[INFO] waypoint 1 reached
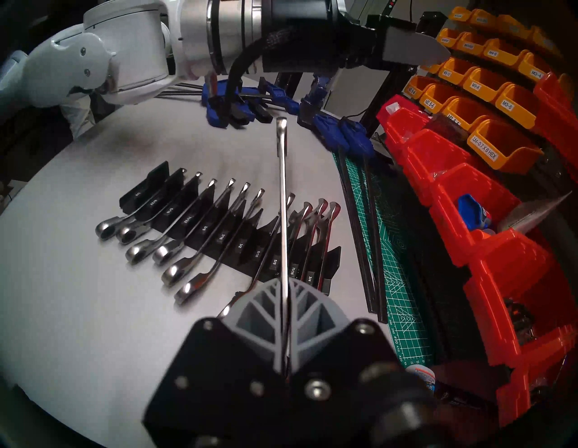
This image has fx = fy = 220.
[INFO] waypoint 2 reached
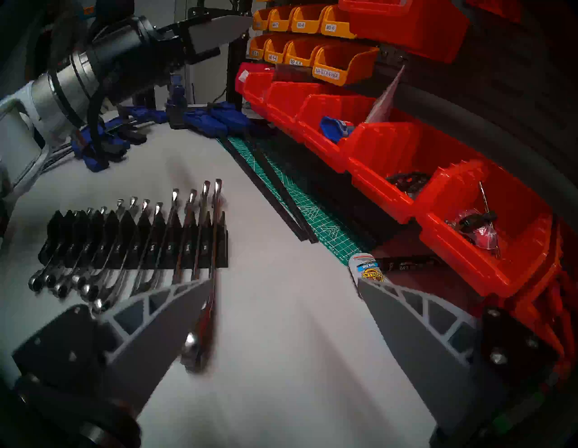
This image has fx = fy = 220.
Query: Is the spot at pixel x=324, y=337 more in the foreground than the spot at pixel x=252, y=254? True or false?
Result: true
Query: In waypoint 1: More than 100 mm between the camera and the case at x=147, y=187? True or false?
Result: true
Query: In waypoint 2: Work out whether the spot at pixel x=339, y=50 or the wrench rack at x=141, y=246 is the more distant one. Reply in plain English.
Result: Between the spot at pixel x=339, y=50 and the wrench rack at x=141, y=246, the greater distance from the camera belongs to the spot at pixel x=339, y=50.
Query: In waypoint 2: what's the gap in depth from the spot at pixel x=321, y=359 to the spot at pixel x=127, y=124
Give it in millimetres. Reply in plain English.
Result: Subtracting the depth of the spot at pixel x=321, y=359 from that of the spot at pixel x=127, y=124 gives 232 mm.
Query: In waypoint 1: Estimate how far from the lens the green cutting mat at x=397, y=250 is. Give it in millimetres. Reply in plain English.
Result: From the lens, the green cutting mat at x=397, y=250 is about 331 mm away.
